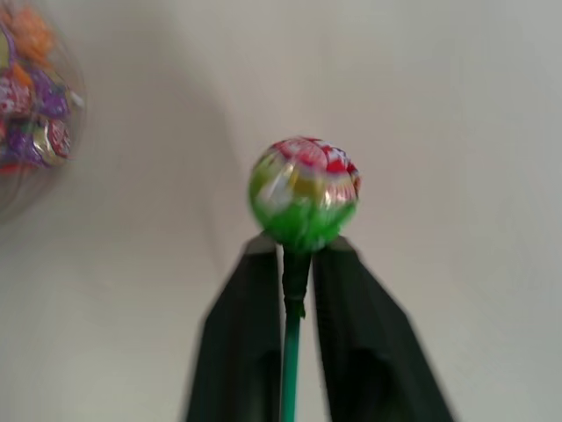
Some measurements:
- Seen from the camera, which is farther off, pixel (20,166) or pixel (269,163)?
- pixel (20,166)
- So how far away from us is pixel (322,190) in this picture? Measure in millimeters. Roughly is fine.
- around 77 mm
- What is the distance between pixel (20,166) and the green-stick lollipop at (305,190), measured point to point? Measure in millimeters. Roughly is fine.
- around 170 mm
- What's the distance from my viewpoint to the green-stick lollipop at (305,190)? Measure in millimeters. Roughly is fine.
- around 76 mm
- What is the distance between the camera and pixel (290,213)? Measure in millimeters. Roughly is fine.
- around 77 mm
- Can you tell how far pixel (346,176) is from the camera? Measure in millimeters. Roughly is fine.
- around 81 mm
